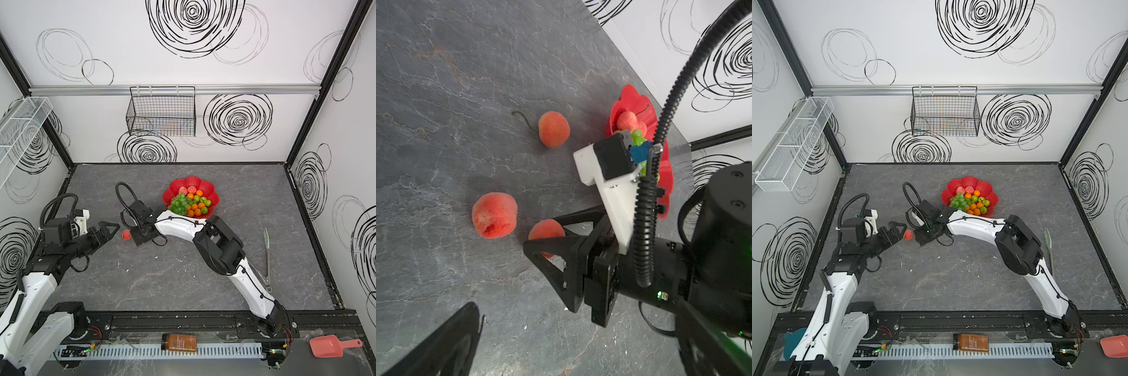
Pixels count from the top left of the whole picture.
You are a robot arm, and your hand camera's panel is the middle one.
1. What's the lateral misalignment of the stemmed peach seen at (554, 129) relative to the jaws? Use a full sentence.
To be in line with the stemmed peach seen at (554, 129), the fingertips should slide 2.6 centimeters left.
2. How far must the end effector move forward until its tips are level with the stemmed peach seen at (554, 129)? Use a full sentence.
Along the gripper's pointing direction, the stemmed peach seen at (554, 129) lies ahead of the fingertips by 20.4 centimeters.
